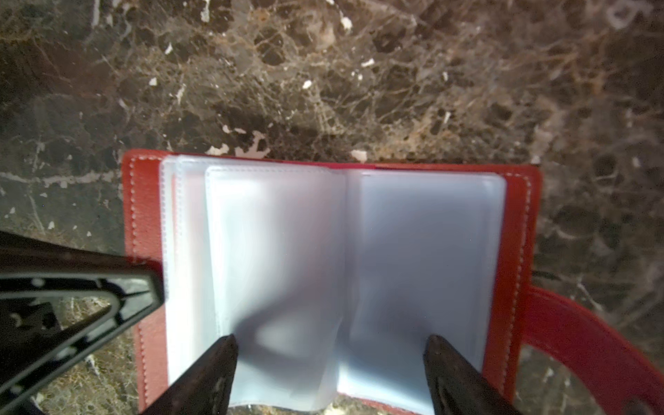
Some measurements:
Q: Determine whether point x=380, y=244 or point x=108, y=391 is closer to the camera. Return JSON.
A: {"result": "point x=380, y=244"}
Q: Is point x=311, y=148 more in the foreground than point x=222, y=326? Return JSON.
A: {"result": false}
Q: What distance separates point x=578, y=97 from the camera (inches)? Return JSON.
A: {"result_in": 3.3}
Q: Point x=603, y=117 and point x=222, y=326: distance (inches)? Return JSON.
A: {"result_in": 6.1}
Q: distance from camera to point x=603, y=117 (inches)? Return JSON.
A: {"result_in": 3.2}
